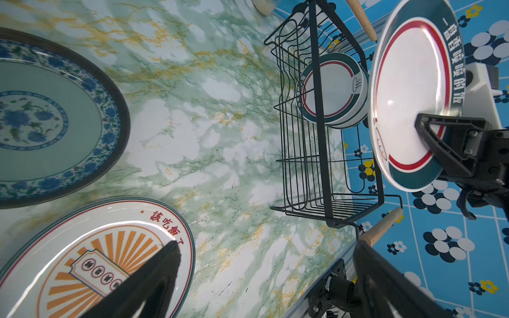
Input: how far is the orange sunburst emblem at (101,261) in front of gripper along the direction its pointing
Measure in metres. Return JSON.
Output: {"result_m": 0.069}
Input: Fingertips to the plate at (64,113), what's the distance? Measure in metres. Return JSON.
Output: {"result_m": 0.242}
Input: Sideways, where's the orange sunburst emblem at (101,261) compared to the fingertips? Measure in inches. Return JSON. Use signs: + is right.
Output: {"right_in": -7.5}
